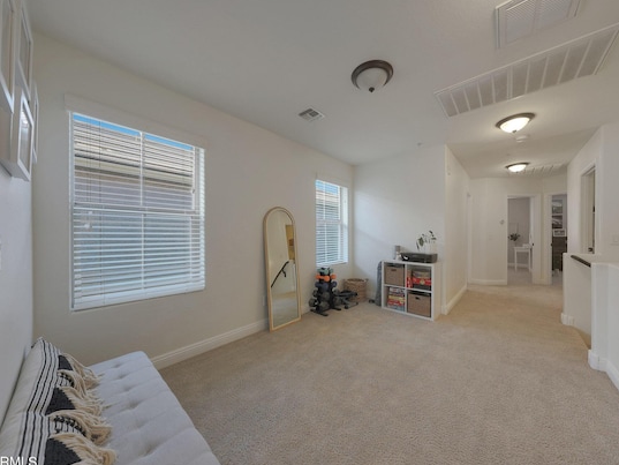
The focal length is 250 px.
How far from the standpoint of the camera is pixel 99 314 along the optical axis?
201cm

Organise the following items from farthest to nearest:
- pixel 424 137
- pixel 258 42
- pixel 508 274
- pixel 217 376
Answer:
pixel 508 274, pixel 424 137, pixel 217 376, pixel 258 42

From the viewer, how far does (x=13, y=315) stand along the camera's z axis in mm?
1126

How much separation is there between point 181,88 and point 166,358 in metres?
2.47

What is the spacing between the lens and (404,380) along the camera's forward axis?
1.99 m

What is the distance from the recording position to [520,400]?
169cm

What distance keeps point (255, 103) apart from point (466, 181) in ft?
15.1

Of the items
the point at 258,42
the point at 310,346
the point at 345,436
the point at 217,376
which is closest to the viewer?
the point at 345,436

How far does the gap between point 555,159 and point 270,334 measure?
5.33 meters

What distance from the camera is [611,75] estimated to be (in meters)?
1.91

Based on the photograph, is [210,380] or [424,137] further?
[424,137]

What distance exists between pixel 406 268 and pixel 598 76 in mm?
2659

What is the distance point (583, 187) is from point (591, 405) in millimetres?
3300

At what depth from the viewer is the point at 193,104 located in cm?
256

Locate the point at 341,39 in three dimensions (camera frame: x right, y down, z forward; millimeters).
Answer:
(227, -1307, 1707)

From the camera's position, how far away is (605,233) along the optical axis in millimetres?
2659

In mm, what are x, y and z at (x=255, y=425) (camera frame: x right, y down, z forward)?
(-343, 1245, 1586)

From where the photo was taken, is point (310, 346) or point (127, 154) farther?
point (310, 346)

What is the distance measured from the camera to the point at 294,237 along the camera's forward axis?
11.6 feet

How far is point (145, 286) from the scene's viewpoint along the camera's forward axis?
227 centimetres

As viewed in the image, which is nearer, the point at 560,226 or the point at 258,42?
the point at 258,42

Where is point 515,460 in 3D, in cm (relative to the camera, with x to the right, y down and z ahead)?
(112, 124, 125)

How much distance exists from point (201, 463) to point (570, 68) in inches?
132
